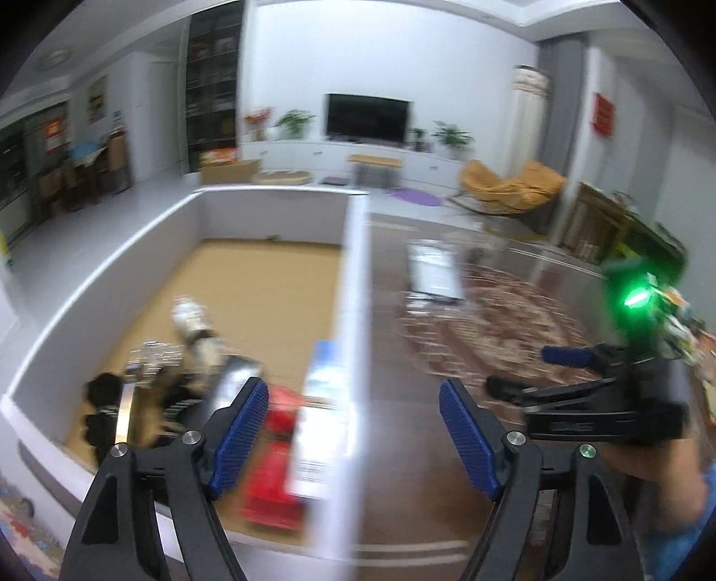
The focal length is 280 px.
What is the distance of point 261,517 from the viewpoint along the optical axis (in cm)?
15.6

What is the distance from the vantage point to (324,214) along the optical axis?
477mm

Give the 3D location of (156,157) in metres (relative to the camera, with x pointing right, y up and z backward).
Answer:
(-2.969, 2.334, -2.987)

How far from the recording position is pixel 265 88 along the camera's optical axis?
2.426 metres

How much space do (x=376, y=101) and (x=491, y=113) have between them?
4.273 feet

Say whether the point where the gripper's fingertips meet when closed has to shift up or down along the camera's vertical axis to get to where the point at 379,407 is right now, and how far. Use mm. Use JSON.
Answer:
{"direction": "down", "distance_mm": 62}

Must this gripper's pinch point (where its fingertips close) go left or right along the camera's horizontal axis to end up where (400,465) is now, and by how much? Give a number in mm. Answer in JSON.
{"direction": "right", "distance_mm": 45}

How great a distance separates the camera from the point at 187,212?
1.404 feet

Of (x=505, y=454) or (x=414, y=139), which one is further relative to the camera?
(x=414, y=139)

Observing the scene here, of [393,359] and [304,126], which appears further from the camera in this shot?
[304,126]

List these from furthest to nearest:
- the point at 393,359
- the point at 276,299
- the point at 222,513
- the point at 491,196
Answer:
the point at 491,196 > the point at 276,299 > the point at 393,359 > the point at 222,513

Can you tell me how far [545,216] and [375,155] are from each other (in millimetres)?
1928

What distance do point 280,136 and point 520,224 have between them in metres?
2.896

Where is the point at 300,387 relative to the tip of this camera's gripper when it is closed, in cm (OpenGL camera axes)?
(-4.8, -4.4, -13.4)

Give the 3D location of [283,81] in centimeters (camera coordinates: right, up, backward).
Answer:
(-77.5, 269.9, -236.0)

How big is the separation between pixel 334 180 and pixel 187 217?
8.736 ft

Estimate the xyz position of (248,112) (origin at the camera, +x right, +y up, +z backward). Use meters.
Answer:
(-1.260, 2.463, -2.644)

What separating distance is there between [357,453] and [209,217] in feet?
1.624

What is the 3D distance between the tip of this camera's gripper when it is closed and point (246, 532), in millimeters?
162

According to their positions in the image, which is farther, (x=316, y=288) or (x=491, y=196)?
(x=491, y=196)

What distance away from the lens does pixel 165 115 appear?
2.675 metres

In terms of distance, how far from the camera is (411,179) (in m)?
2.748

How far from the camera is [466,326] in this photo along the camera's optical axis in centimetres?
35.6

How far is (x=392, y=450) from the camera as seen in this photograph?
22.1 centimetres

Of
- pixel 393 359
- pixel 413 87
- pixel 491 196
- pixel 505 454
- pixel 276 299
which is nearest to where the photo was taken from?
pixel 505 454

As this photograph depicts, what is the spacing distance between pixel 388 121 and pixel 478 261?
2846mm

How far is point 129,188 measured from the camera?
2.881m
